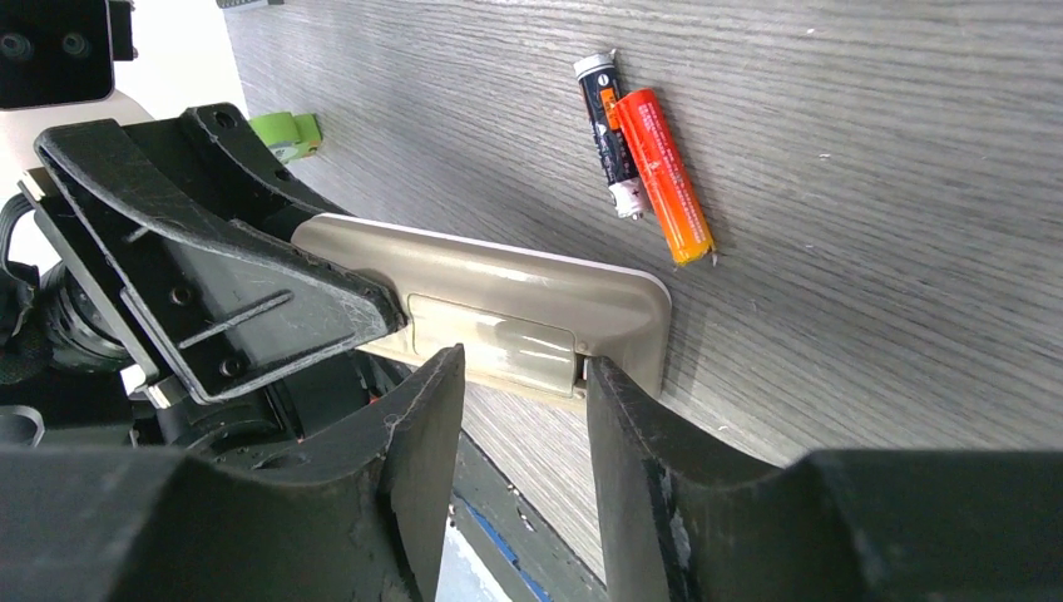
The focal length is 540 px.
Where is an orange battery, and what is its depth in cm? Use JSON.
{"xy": [677, 207], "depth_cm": 12.9}
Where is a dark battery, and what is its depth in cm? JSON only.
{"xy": [596, 69], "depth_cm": 13.7}
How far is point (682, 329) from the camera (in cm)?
15.3
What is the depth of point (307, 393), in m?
0.37
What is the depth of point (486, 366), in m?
0.17
